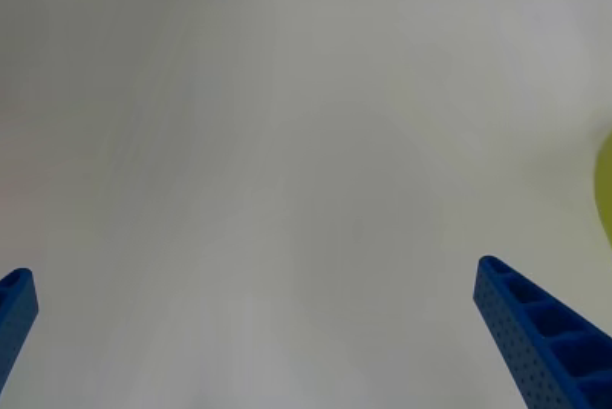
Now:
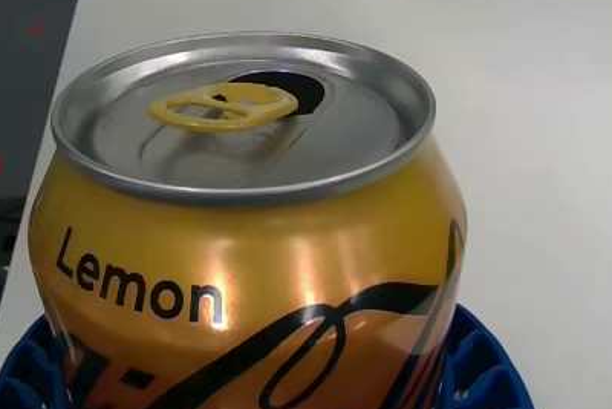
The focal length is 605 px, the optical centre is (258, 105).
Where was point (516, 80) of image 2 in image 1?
out of view
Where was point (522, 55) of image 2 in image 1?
out of view
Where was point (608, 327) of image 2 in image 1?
[375, 176]
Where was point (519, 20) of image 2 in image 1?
out of view
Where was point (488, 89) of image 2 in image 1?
out of view
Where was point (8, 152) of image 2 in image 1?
out of view
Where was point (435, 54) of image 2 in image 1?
out of view
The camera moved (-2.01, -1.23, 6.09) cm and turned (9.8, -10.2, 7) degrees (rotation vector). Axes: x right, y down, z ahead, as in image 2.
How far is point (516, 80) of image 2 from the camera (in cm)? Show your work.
Match in image 1: out of view, so can't triangulate
Depth by eye ≈ 37.6 cm
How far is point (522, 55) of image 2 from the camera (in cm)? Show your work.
Match in image 1: out of view, so can't triangulate
Depth by eye ≈ 38.8 cm
